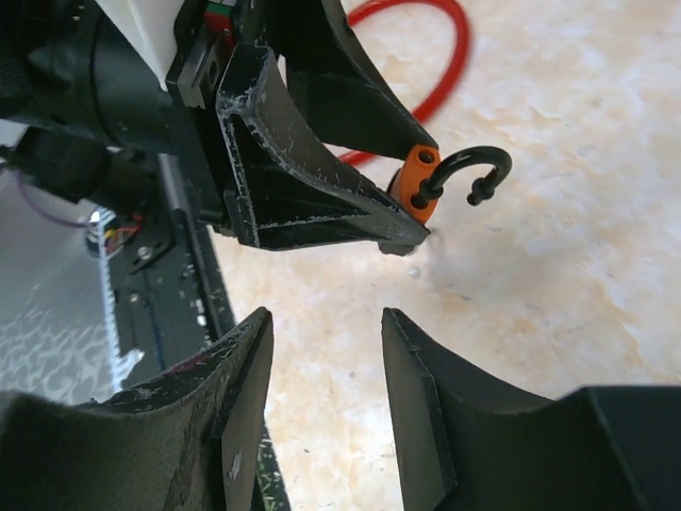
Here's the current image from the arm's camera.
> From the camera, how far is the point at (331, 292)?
Around 34.7 cm.
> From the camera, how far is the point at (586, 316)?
Around 25.6 cm.
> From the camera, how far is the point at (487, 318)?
Around 28.3 cm.
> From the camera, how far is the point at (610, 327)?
Around 24.8 cm.
